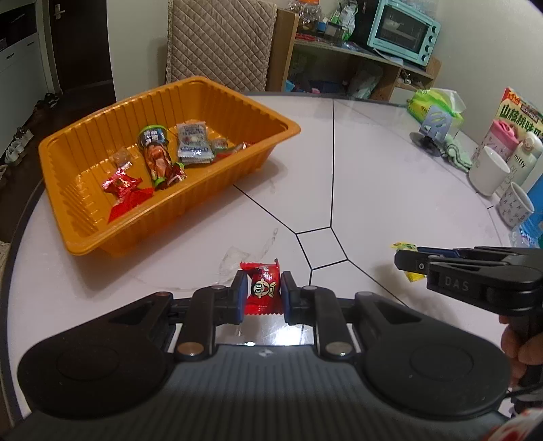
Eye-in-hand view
Q: Of the two, the padded chair at [221, 41] and the table at [373, 176], which one is farther back?
A: padded chair
Q: Say the depth of the red candy packet at [263, 288]. (Unit: cm) Just the number.
A: 14.2
Q: Which is the more distant of the orange tray at [85, 237] and the phone stand at [434, 126]?
A: phone stand
Q: How far off is pixel [247, 197] from whoever took this picture, in cm? Just the number.
A: 29.5
Q: What's the front-to-back distance from pixel [160, 262] to pixel [377, 89], relative to the camera, in cm? Just the number.
A: 88.4
